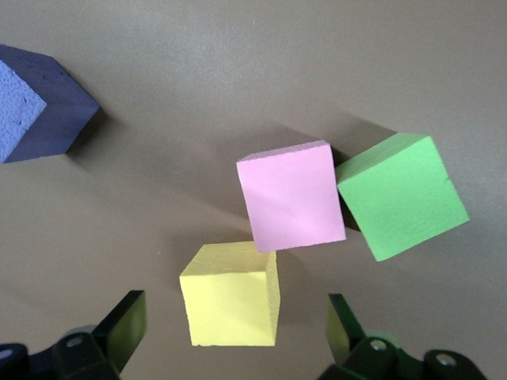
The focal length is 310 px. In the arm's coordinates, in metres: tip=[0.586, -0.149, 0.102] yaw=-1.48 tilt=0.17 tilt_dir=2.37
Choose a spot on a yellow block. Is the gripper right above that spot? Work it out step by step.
Yellow block: pixel (230, 281)
Spot straight below the gripper: (251, 266)
Gap right in the picture: about -0.015 m
Gap up in the picture: about -0.011 m
Picture right, in the arm's axes = (cos(yaw), sin(yaw)) = (cos(-1.48), sin(-1.48)) = (0.091, -0.996)
Picture up, in the arm's axes = (-sin(yaw), cos(yaw)) = (0.996, 0.091)
Move = gap right * picture right + gap up * picture up = -0.015 * (0.091, -0.996) + (-0.011) * (0.996, 0.091) = (-0.012, 0.014) m
New position = tip + move = (0.586, -0.149) + (-0.012, 0.014) = (0.574, -0.135) m
Length of the move = sqrt((-0.012)^2 + 0.014^2) = 0.018 m
Lined up (within 0.02 m)? 0.018 < 0.02, so yes
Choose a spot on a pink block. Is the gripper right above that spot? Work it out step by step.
Pink block: pixel (287, 182)
Spot straight below the gripper: (251, 266)
Gap right in the picture: about 0.026 m
Gap up in the picture: about 0.061 m
Picture right, in the arm's axes = (cos(yaw), sin(yaw)) = (cos(-1.48), sin(-1.48)) = (0.091, -0.996)
Picture up, in the arm's axes = (-sin(yaw), cos(yaw)) = (0.996, 0.091)
Move = gap right * picture right + gap up * picture up = 0.026 * (0.091, -0.996) + 0.061 * (0.996, 0.091) = (0.063, -0.020) m
New position = tip + move = (0.586, -0.149) + (0.063, -0.020) = (0.649, -0.169) m
Length of the move = sqrt(0.063^2 + (-0.020)^2) = 0.066 m
Lined up (within 0.02 m)? 0.066 >= 0.02, so no
